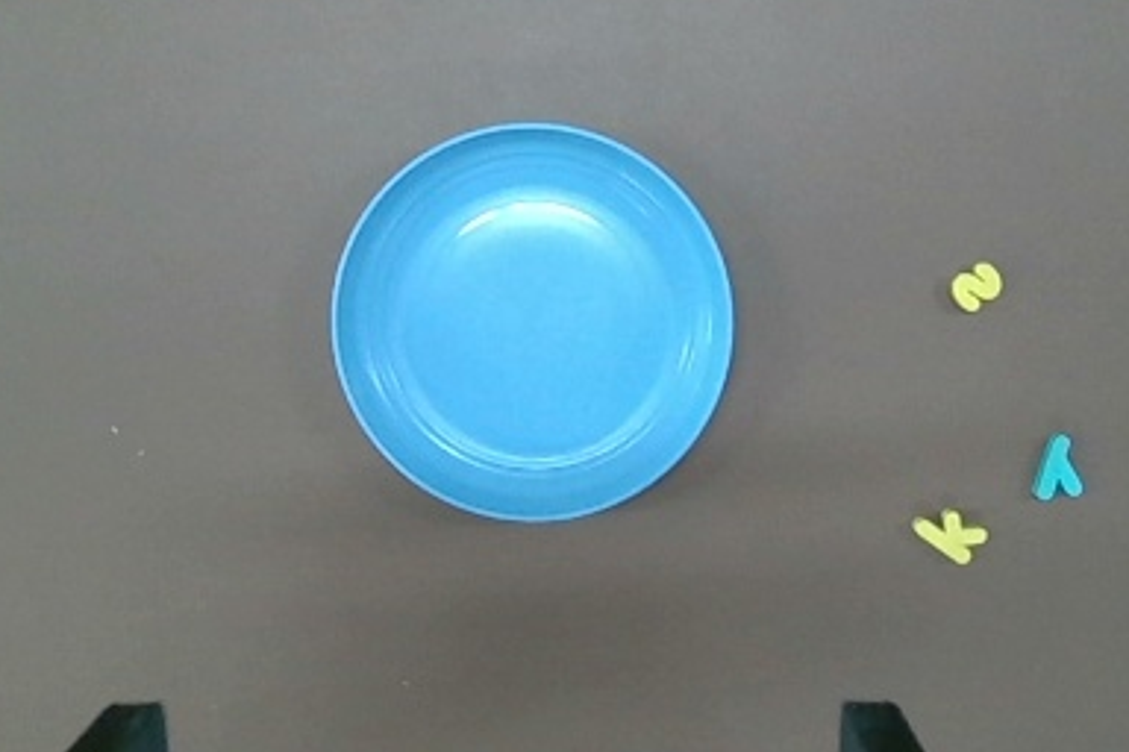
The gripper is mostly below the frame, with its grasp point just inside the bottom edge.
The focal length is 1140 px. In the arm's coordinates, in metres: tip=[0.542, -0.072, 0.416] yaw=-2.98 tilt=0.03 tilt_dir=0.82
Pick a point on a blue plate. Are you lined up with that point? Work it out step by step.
Blue plate: at (533, 301)
Spot straight below the gripper: (582, 331)
Error right in the picture ~ -0.024 m
Error up in the picture ~ 0.016 m
Picture right, in the arm's axes = (cos(yaw), sin(yaw)) = (cos(-2.98), sin(-2.98)) = (-0.987, -0.161)
Picture up, in the arm's axes = (-sin(yaw), cos(yaw)) = (0.161, -0.987)
Move = error right * picture right + error up * picture up = -0.024 * (-0.987, -0.161) + 0.016 * (0.161, -0.987) = (0.026, -0.012) m
Goal = tip + move = (0.542, -0.072) + (0.026, -0.012) = (0.568, -0.084) m
Distance to move = sqrt(0.026**2 + (-0.012)**2) = 0.029 m
Lined up (within 0.02 m)? 0.029 >= 0.02, so no
